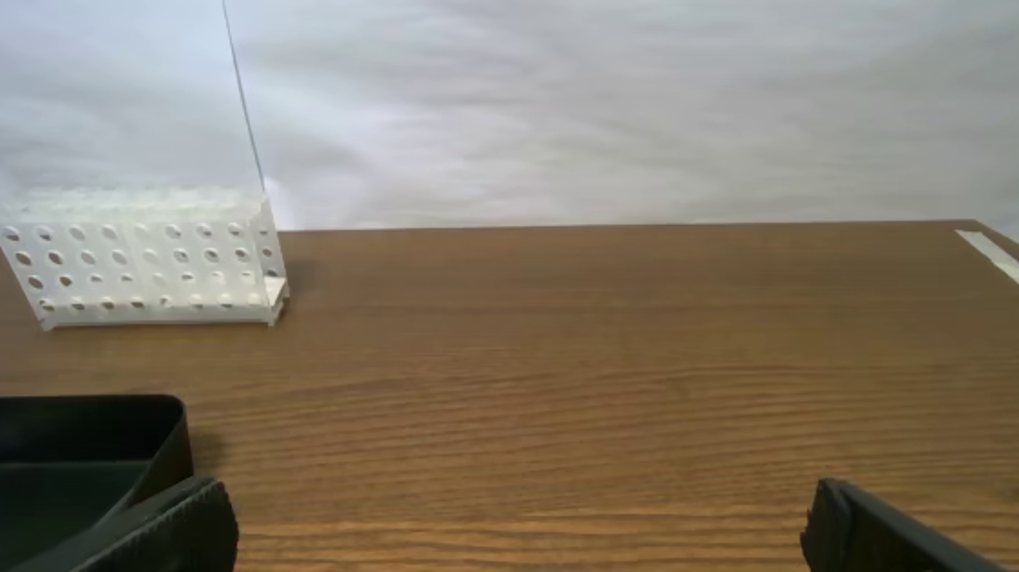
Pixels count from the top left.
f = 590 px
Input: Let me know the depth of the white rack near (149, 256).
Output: 42.7 centimetres
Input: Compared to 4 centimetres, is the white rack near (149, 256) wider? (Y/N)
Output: Y
